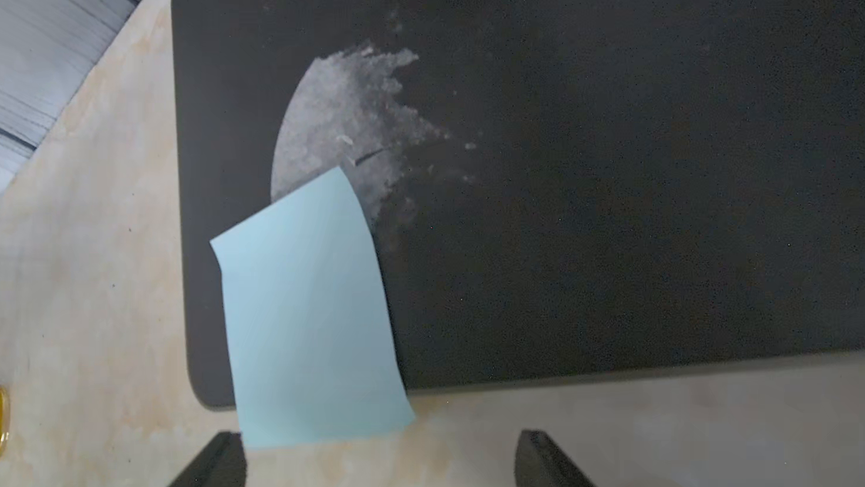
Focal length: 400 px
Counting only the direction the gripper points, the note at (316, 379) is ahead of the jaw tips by 27 millimetres.
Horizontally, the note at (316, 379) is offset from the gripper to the left.
